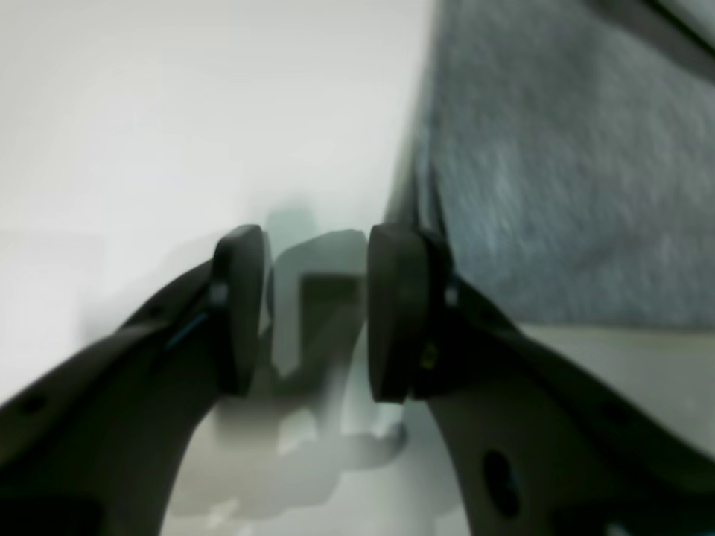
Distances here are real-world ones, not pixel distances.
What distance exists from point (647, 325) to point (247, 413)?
0.153 meters

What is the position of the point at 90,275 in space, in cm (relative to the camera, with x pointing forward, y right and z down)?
(11.1, -7.7, 0.2)

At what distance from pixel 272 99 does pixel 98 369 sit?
3.47 inches

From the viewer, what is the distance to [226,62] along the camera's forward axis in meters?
0.113

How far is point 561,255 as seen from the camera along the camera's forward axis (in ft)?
0.485

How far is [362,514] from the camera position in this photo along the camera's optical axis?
0.143 metres

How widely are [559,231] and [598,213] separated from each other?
17 millimetres

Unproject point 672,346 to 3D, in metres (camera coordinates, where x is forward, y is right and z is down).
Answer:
(0.167, 0.125, 0.031)

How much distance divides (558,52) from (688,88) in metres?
0.055

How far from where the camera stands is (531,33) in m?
0.136

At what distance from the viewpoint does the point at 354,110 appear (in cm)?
12.4

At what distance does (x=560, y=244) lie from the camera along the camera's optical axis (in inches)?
5.79

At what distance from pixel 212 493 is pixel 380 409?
2.42 inches

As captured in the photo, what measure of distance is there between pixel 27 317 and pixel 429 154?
5.08 inches

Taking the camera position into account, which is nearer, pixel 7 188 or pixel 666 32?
pixel 7 188

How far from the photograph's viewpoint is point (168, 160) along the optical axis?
11.3 centimetres

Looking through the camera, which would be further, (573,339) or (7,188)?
(573,339)

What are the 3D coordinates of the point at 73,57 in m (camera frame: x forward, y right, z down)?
(0.103, -0.076, -0.056)

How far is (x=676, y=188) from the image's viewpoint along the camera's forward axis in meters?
0.157

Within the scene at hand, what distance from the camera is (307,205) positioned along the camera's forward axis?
0.406 ft
